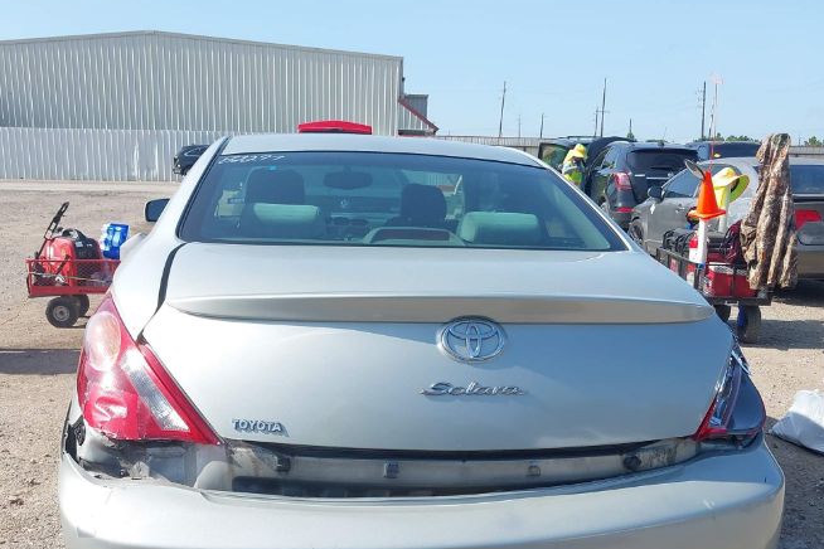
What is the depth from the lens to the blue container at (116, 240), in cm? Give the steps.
Edge pixels: (114, 221), (114, 259)
Actual size across the view ≈ 34.5 cm
Size in pixels = 259 − 221 = 38 px
Focal length ≈ 870 px
Depth = focal length × actual size / size in pixels = 870 × 34.5 / 38 = 789.9 cm
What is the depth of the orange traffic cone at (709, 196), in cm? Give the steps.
Edge pixels: (709, 171), (699, 220)
Actual size across the view ≈ 38.0 cm
Size in pixels = √((709 − 699)² + (220 − 171)²) = 50 px
Depth = focal length × actual size / size in pixels = 870 × 38.0 / 50 = 661.2 cm
